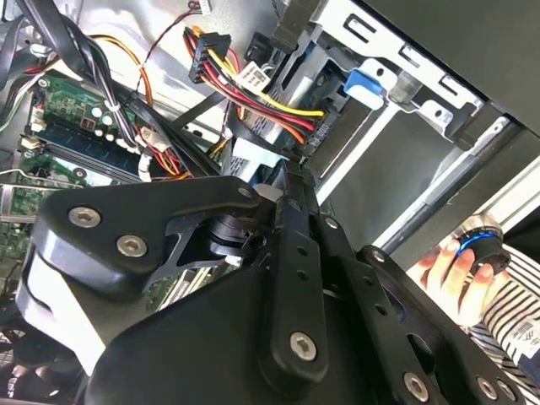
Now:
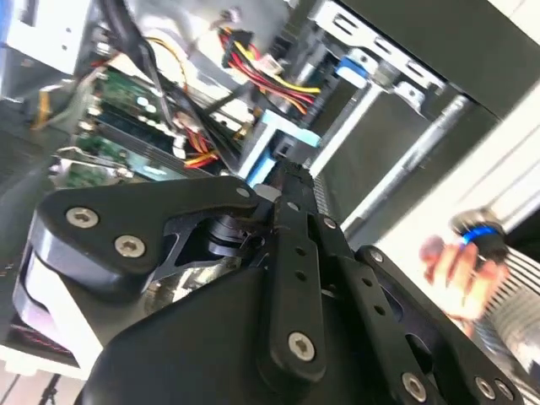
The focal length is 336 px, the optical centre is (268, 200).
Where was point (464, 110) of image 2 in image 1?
[505, 135]
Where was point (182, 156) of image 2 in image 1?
[148, 180]
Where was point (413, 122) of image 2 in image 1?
[429, 141]
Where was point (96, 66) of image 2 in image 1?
[33, 72]
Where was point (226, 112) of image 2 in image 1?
[201, 122]
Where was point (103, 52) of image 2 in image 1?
[39, 56]
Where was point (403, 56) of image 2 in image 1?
[436, 69]
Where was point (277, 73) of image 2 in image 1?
[264, 89]
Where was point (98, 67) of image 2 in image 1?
[36, 73]
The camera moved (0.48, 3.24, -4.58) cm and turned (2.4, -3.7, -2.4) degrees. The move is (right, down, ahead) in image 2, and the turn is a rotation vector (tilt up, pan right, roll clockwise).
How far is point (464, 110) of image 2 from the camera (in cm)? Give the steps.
In image 1: (505, 135)
Lens distortion: small
Corrected for the turn = (505, 135) rotated by (-2.4, 3.7, 2.4) degrees = (540, 157)
Parallax in x = 540 - 464 = 76 px
Pixels from centre = 540 - 268 = 272 px
Depth = (focal length × move right - pixels from centre × move ahead) / parallax = (336 × 0.48 - 272 × (-4.58)) / 76 = (161.28 - (-1245.76)) / 76 = 1407.04 / 76 = 18.5 cm
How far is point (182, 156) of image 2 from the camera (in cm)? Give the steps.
In image 1: (148, 180)
Lens distortion: small
Corrected for the turn = (148, 180) rotated by (-2.4, 3.7, 2.4) degrees = (173, 190)
Parallax in y = 190 - 156 = 34 px
Pixels from centre = 190 - 200 = -10 px
Depth = (focal length × move down - pixels from centre × move ahead) / parallax = (336 × 3.24 - (-10) × (-4.58)) / 34 = (1088.64 - 45.8) / 34 = 1042.84 / 34 = 30.7 cm
